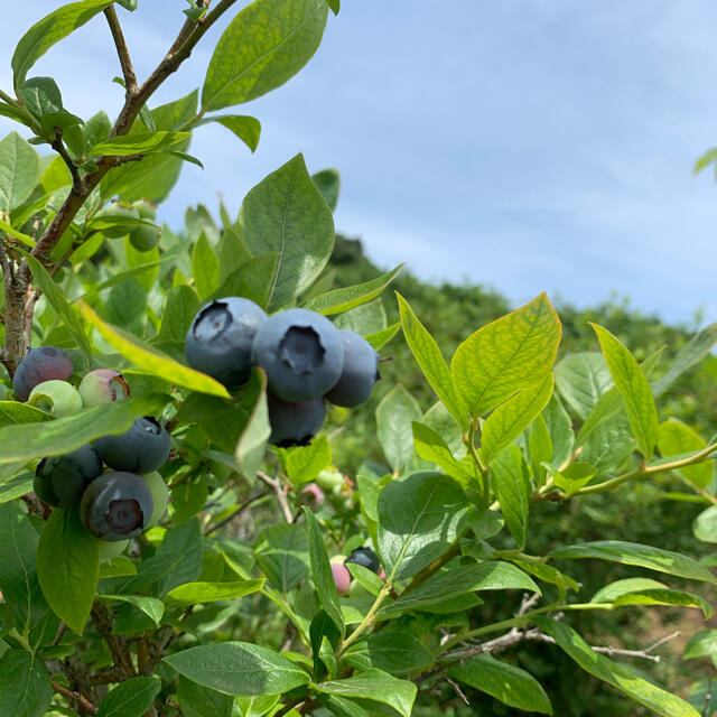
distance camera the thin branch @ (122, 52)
8.6 inches.
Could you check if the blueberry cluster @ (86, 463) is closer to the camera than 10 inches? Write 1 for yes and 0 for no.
1
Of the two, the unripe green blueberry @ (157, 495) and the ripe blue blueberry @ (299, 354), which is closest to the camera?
The ripe blue blueberry.
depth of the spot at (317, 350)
6.6 inches.
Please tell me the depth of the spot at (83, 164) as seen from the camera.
8.8 inches.
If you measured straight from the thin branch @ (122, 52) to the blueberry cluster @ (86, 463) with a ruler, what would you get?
3.5 inches.
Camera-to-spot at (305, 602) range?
10.5 inches.
